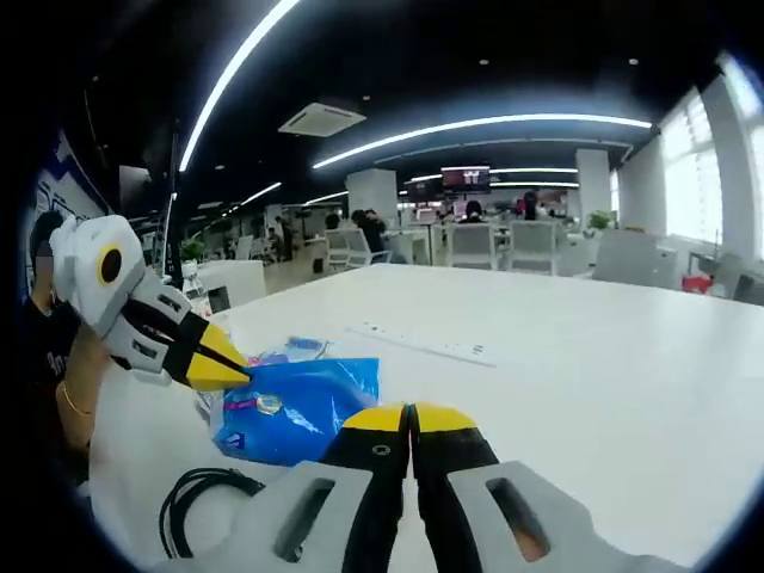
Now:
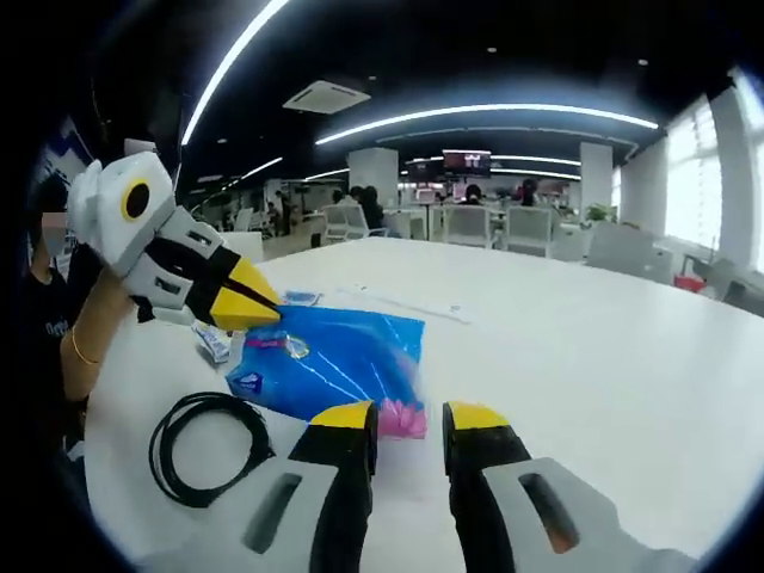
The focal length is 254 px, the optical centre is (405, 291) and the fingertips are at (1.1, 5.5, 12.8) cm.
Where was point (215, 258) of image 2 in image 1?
[185, 324]
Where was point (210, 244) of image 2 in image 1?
[180, 309]
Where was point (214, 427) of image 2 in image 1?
[218, 504]
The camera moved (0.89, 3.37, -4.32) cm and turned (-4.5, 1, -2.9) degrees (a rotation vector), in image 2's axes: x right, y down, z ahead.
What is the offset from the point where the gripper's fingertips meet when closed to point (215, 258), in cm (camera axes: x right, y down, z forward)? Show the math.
Match in image 1: (185, 324)
Lens distortion: too large to triangulate
Depth by eye ≈ 14.0 cm
Right of the camera ≈ -13.4 cm
Down from the camera ≈ -2.3 cm
Offset = (right, down, depth) - fingertips = (-13.4, -2.3, 14.0) - (1.1, 5.5, 12.8) = (-14.5, -7.8, 1.2) cm
Would the fingertips close on that exact spot? no
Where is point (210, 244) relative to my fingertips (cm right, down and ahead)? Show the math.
Match in image 1: (180, 309)
Lens distortion: too large to triangulate
Depth by eye ≈ 14.3 cm
Right of the camera ≈ -14.4 cm
Down from the camera ≈ -3.5 cm
Offset = (right, down, depth) - fingertips = (-14.4, -3.5, 14.3) - (1.1, 5.5, 12.8) = (-15.5, -9.0, 1.5) cm
Would the fingertips close on that exact spot? no
